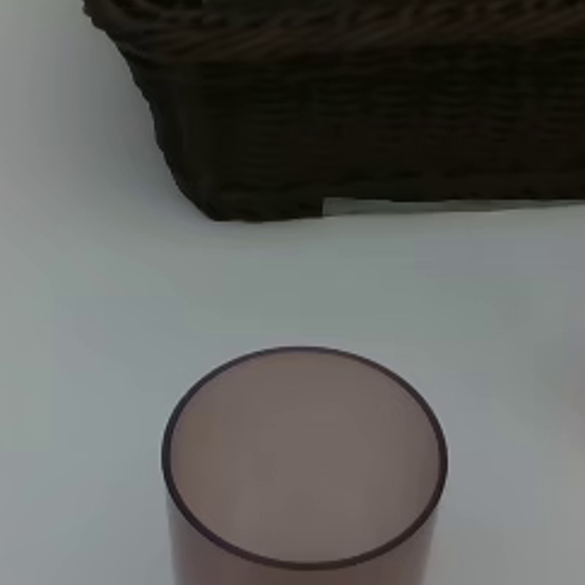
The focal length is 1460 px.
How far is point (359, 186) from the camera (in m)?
0.540
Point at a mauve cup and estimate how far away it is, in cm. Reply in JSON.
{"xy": [304, 458], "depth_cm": 40.0}
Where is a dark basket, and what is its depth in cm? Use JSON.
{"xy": [347, 15], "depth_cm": 46.8}
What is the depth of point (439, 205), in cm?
56.0
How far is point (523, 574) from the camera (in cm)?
45.1
